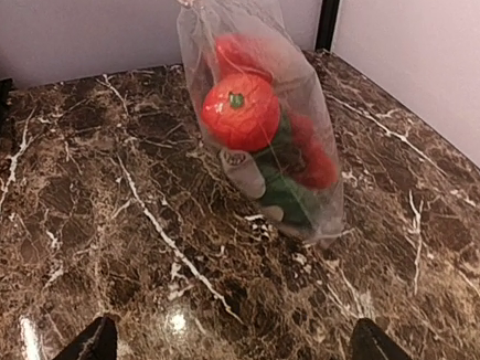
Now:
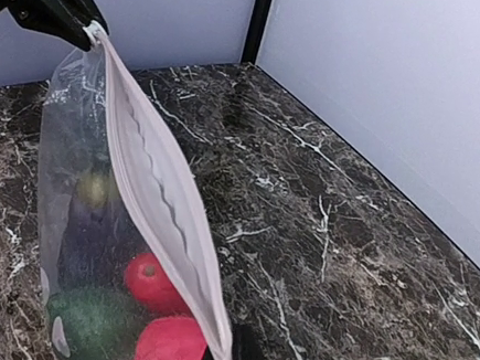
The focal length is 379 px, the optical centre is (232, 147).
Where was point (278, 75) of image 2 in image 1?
[356, 60]
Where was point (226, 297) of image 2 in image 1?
[300, 315]
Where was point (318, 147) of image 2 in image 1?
[405, 136]
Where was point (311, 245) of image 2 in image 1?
[402, 250]
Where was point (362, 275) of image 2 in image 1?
[461, 285]
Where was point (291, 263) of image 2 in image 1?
[379, 271]
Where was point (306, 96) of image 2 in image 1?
[388, 82]
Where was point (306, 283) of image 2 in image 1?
[396, 296]
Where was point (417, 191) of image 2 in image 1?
out of view
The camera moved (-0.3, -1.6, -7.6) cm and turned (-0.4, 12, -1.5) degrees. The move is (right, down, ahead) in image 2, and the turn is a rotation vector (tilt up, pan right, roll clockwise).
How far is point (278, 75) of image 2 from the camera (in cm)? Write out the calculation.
Match in image 1: (356, 60)
Lens distortion: too large to triangulate
Estimated depth ≈ 93.5 cm
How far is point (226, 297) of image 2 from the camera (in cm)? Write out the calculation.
Match in image 1: (300, 315)
Lens distortion: too large to triangulate
Estimated depth ≈ 41.2 cm
